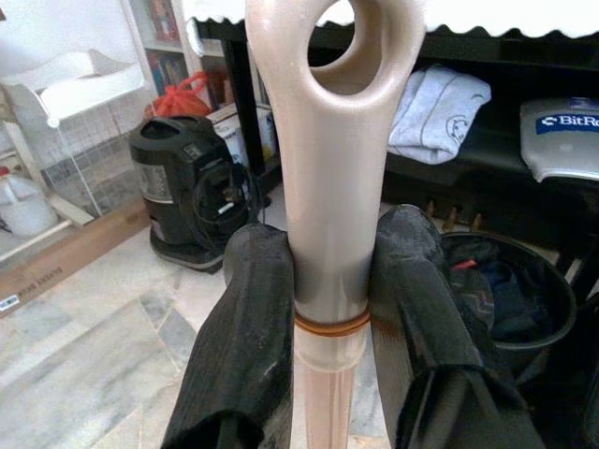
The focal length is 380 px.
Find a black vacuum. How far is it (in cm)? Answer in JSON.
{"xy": [200, 196], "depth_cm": 99.5}
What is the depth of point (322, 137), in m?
0.067
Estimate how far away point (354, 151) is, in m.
0.070
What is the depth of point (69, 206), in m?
1.377
